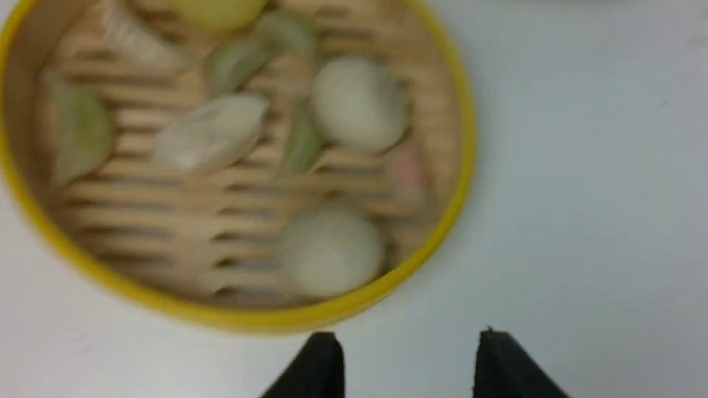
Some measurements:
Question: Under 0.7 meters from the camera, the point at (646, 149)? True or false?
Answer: true

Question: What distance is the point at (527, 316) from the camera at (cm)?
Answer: Maybe 33.4 centimeters.

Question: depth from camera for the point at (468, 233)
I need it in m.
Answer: Maybe 0.342 meters.

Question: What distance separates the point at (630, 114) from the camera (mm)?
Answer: 379 millimeters, roughly.

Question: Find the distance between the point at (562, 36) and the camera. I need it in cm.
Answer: 39.2 centimeters or so.

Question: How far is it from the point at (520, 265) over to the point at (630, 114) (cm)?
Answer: Just about 11.9 centimeters.

